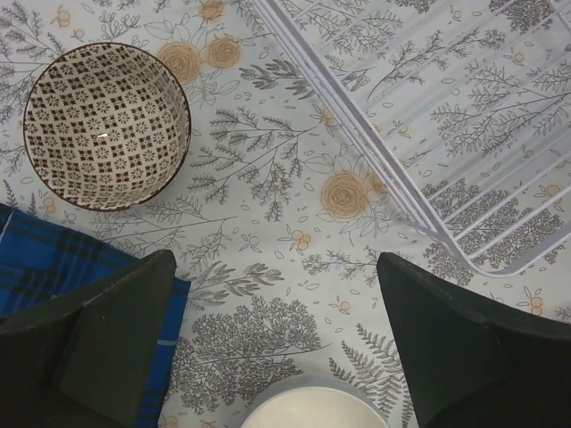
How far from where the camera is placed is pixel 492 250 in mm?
296

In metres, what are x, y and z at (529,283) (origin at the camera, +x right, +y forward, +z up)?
(0.214, 0.295, -0.057)

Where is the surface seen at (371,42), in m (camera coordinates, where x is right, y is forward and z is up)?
(0.080, 0.298, 0.150)

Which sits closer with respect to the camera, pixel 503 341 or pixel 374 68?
pixel 503 341

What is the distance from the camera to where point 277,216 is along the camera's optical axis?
29.8 centimetres

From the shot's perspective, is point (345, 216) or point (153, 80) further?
point (345, 216)

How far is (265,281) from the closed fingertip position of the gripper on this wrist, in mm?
153

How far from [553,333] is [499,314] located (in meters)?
0.016

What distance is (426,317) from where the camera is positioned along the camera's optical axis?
0.336 feet

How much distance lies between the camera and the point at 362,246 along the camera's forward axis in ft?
0.973

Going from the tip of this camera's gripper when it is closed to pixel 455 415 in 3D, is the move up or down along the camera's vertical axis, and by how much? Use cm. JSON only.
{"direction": "down", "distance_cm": 3.1}

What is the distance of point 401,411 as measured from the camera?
11.62 inches

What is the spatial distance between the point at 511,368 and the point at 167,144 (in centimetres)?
27.3

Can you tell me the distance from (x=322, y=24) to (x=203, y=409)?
0.346 meters

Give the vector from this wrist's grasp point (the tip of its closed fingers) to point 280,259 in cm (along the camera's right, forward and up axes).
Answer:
(0.3, 14.8, -1.7)

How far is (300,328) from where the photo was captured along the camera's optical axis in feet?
0.974

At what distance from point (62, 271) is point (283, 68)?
9.80 inches

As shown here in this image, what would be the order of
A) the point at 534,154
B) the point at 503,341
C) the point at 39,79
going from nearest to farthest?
the point at 503,341
the point at 39,79
the point at 534,154

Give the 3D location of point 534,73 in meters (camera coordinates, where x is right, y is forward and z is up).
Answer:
(0.220, 0.296, 0.123)

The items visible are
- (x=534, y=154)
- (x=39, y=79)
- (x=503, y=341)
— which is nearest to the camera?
(x=503, y=341)

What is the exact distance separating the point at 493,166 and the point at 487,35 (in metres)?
0.113

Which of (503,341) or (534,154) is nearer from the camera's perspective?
(503,341)

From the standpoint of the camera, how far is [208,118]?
299mm

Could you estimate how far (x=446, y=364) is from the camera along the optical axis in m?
0.090

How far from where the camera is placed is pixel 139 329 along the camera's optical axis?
0.373 feet

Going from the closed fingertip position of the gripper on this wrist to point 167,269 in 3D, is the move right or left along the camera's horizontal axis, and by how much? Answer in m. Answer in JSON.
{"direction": "left", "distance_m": 0.044}

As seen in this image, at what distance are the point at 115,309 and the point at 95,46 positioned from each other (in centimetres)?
21.6
